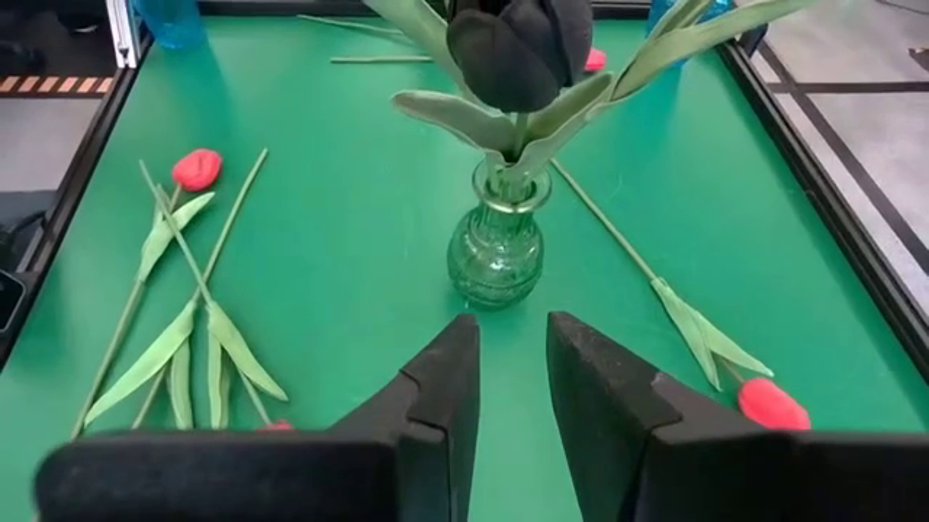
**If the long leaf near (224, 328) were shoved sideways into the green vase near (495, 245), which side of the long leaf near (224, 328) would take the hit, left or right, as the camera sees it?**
right

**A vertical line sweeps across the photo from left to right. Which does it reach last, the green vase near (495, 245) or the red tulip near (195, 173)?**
the green vase

